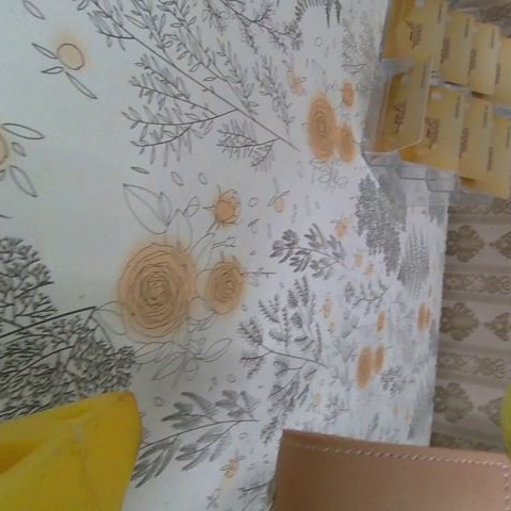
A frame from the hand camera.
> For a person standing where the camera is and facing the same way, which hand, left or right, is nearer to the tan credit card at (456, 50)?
right
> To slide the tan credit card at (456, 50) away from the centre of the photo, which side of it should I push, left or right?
left
